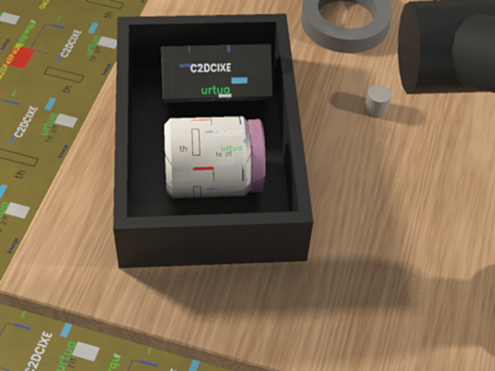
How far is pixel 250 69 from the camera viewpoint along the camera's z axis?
1.060m

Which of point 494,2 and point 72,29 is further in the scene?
point 72,29

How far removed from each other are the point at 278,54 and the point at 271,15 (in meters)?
0.050

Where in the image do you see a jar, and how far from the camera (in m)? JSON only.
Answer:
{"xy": [214, 157], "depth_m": 0.988}

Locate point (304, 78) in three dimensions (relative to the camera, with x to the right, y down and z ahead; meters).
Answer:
(0.070, -0.132, 1.168)

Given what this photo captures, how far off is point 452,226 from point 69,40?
65.28 inches

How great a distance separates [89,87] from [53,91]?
8.9cm

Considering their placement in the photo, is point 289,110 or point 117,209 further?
point 289,110

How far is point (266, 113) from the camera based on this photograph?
1128 millimetres

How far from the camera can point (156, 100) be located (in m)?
1.134

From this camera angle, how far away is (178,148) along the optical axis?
38.83 inches

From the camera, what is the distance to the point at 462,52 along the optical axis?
0.864 metres

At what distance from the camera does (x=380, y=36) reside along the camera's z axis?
1197mm

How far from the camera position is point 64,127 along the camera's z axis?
91.11 inches

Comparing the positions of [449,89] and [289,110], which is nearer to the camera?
[449,89]

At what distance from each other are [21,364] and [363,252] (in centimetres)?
113.1

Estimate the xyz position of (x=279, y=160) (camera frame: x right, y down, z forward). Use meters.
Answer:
(0.037, -0.029, 1.086)

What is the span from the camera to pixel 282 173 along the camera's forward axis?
1075 mm
